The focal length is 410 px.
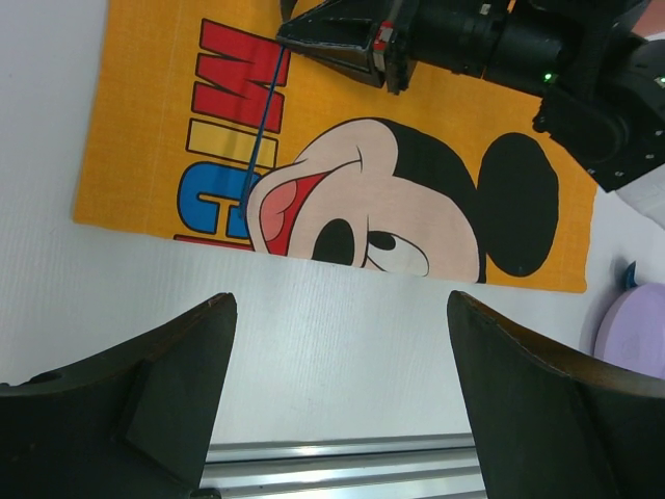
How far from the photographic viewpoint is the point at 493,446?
0.344ft

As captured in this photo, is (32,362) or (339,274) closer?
(32,362)

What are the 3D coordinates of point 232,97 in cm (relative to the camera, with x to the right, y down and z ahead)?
(-8.7, -12.6, 33.3)

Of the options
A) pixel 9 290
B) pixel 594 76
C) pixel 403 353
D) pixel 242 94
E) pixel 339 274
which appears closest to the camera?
pixel 594 76

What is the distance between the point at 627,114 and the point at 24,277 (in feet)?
1.321

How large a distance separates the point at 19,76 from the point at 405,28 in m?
0.265

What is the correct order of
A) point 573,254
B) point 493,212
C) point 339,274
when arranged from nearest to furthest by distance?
point 339,274 < point 493,212 < point 573,254

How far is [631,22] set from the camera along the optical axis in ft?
0.778

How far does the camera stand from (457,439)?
0.455 m

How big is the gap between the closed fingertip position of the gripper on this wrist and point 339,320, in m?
0.241

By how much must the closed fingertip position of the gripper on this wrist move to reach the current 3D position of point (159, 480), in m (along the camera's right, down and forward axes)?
(-0.041, 0.032, -0.060)

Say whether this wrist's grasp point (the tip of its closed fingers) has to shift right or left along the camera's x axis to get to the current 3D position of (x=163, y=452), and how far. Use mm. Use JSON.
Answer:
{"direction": "left", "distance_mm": 40}

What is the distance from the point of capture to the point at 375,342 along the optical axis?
403 millimetres

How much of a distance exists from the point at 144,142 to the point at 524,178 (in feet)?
1.305

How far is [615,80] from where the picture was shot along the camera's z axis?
0.748ft

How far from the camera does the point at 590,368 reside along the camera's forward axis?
7.8 cm

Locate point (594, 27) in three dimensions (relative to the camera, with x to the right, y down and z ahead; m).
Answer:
(0.145, -0.125, 0.226)

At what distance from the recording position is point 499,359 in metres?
0.100

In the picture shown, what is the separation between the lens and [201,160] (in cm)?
32.6

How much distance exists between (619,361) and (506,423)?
0.595 meters

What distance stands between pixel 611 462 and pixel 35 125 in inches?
14.01

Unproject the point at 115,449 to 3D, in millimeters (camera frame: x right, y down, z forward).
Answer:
(-40, 36, 72)

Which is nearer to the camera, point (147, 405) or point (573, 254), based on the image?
point (147, 405)

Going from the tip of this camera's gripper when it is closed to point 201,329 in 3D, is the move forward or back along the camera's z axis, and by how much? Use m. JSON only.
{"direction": "back", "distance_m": 0.036}

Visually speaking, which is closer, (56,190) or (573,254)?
(56,190)

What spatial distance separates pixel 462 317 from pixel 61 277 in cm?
29.1

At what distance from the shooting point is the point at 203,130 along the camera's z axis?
32.6 cm
